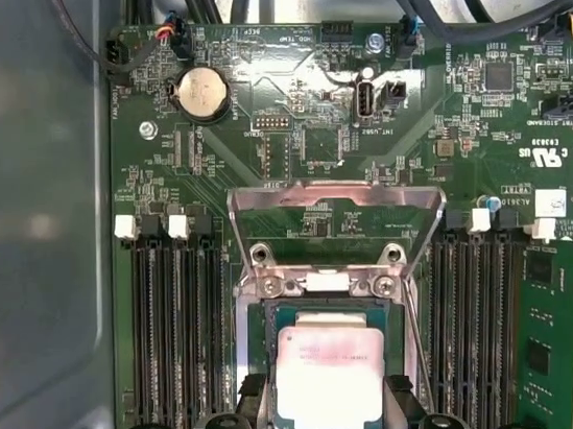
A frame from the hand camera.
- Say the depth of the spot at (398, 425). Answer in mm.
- 121 millimetres.
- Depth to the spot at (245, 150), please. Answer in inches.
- 6.9 inches.
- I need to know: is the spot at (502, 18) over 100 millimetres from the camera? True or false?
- True.
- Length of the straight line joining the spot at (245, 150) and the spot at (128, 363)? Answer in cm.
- 10.2 centimetres.
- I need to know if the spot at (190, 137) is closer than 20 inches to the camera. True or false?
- True.
